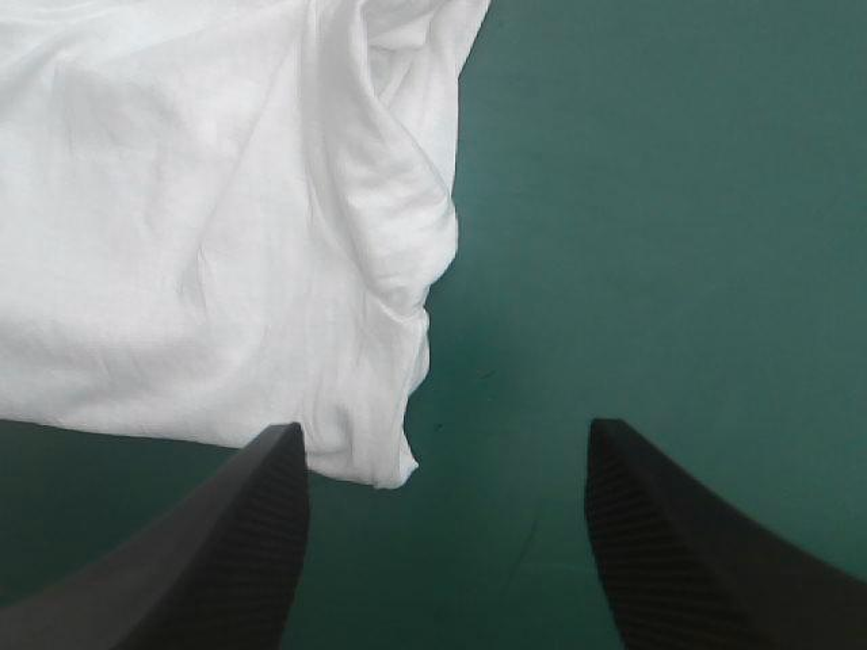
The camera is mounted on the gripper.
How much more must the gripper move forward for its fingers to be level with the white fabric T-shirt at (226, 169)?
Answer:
18.7 cm
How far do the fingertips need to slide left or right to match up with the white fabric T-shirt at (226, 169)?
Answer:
Left 9.1 cm
